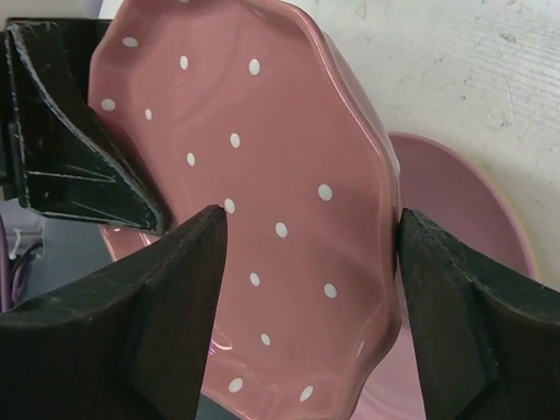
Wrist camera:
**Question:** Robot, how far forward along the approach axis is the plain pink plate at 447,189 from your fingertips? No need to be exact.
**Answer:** Roughly 9 cm.

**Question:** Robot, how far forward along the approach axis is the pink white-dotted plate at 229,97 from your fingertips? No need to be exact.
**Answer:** Roughly 6 cm.

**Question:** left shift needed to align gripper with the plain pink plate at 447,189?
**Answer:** No.

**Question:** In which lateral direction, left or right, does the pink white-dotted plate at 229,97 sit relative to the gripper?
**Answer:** left

